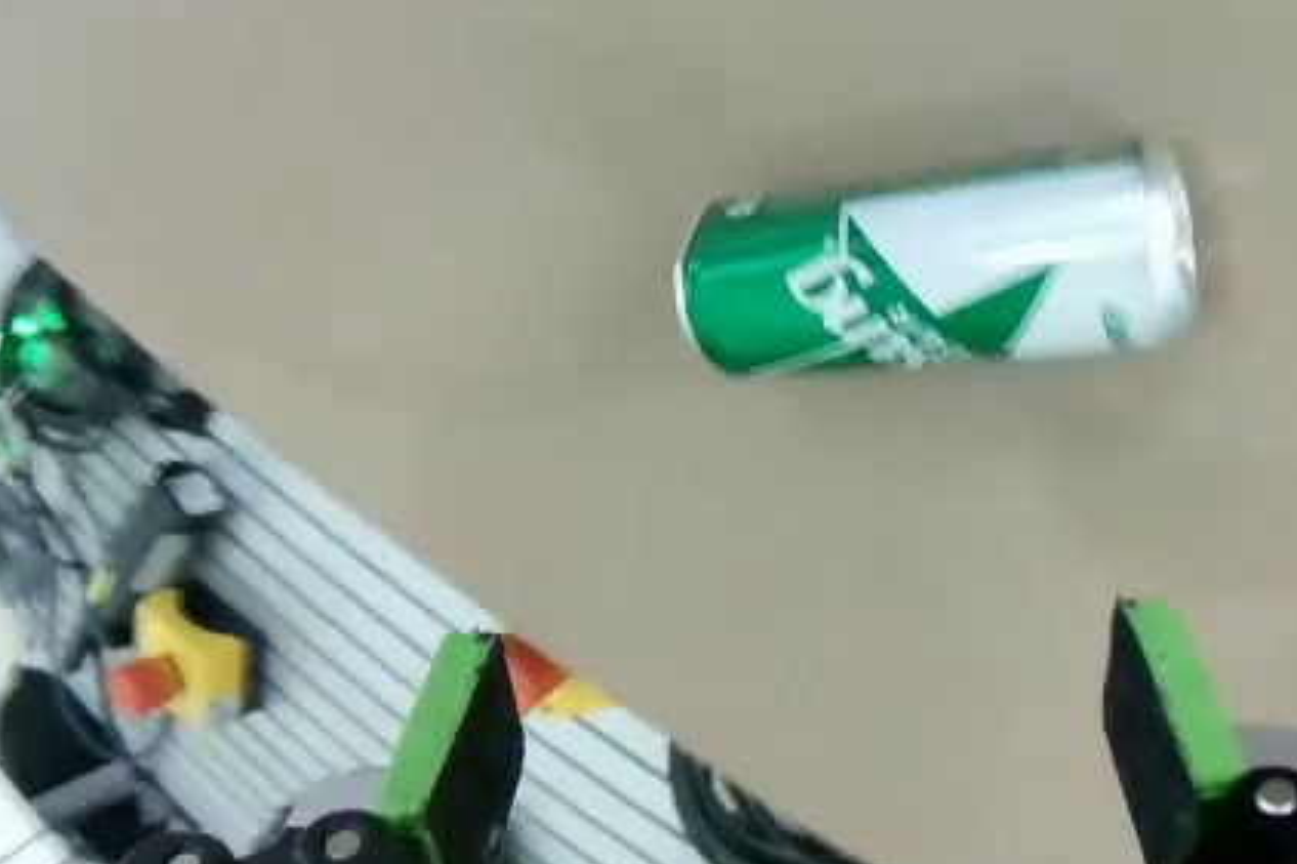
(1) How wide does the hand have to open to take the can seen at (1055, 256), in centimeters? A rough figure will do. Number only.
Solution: 4
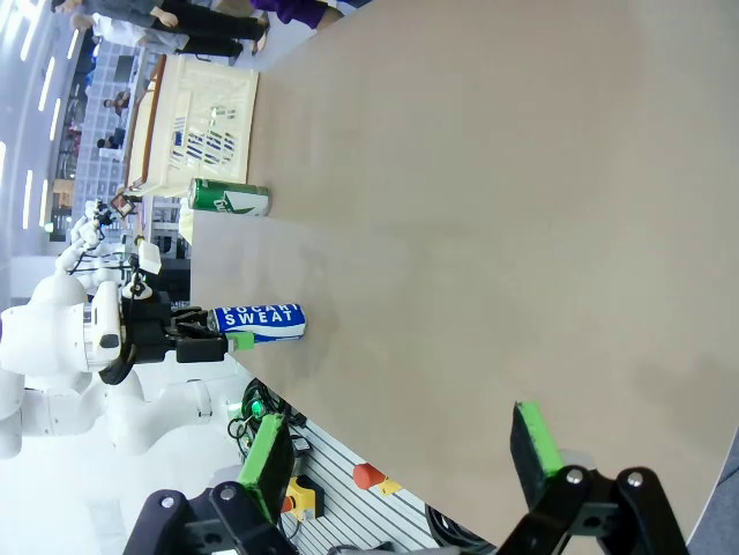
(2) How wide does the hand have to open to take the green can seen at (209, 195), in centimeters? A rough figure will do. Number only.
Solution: 4
